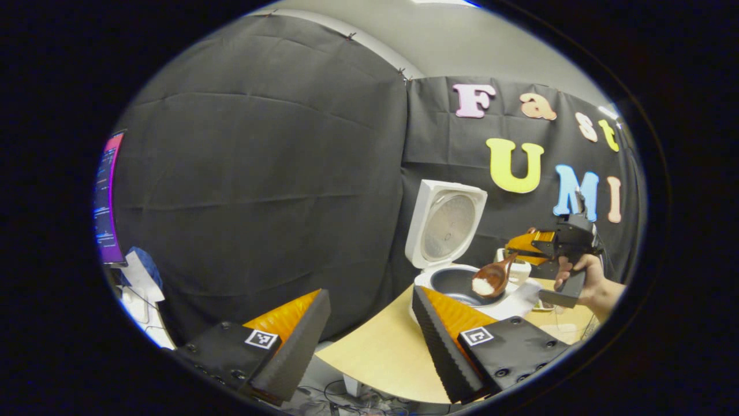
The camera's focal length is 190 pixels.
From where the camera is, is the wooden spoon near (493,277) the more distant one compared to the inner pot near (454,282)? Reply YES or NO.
NO
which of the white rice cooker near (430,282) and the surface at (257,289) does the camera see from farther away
The surface at (257,289) is more distant.
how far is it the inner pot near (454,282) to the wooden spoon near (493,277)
That's roughly 26.2 centimeters.
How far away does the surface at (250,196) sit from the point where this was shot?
Maybe 51.3 centimeters.
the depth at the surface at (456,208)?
Looks like 42.8 centimeters.
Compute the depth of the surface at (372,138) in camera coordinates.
Estimated at 89.3 centimeters.
